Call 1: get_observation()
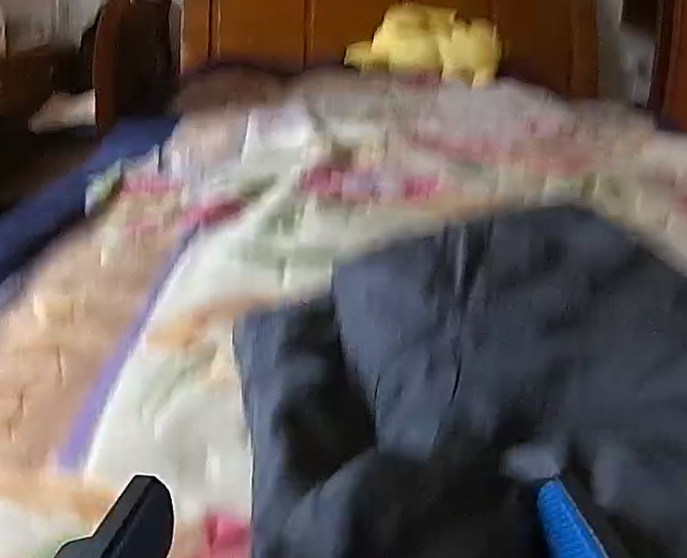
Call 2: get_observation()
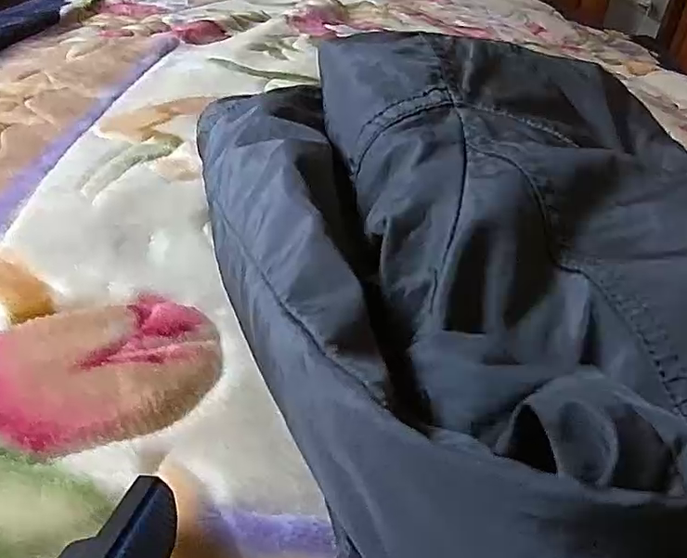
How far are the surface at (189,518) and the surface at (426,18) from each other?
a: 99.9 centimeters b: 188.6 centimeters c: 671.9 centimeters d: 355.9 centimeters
a
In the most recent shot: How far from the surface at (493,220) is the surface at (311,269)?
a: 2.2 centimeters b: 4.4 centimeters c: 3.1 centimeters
b
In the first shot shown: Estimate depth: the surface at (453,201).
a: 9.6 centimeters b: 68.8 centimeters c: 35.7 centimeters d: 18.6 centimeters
b
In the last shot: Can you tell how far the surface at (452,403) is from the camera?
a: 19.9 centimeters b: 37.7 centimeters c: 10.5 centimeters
c
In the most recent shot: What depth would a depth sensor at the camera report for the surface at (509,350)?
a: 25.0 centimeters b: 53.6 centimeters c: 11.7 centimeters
c
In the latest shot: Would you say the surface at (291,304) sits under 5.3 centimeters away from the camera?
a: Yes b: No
b
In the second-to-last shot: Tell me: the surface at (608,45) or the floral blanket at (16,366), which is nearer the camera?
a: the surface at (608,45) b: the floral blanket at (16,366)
b
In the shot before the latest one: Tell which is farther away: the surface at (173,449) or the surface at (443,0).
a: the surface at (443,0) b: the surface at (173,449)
a
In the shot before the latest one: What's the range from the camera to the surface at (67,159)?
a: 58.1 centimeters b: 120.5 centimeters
b
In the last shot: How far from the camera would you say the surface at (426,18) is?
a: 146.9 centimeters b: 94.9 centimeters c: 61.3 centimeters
b
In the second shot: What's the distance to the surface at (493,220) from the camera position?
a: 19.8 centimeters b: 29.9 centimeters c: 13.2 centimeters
c
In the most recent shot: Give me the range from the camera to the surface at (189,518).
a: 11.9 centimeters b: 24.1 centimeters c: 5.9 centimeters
a
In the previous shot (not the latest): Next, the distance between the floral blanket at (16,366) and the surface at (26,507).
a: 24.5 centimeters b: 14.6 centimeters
b
